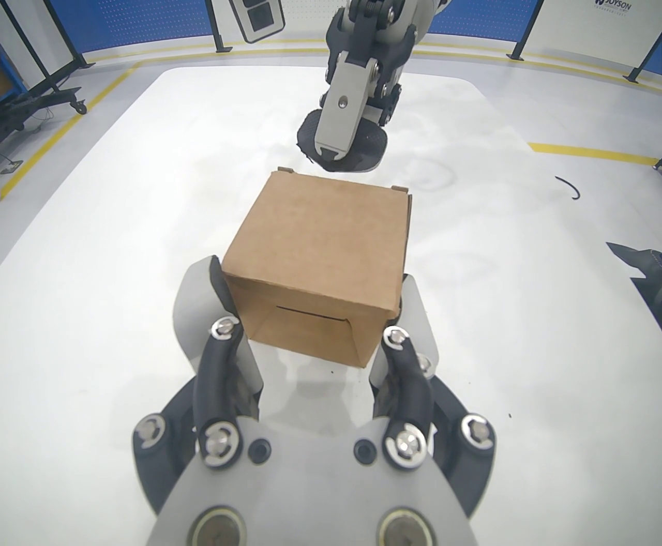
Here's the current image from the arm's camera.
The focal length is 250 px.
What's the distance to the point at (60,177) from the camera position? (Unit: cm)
About 127 centimetres.
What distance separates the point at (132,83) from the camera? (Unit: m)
About 1.96 metres.
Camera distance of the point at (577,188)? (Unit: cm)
About 119 centimetres.
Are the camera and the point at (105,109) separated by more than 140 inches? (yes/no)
No.
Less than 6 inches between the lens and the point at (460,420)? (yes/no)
Yes.
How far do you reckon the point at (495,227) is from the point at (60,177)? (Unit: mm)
About 1970 millimetres.
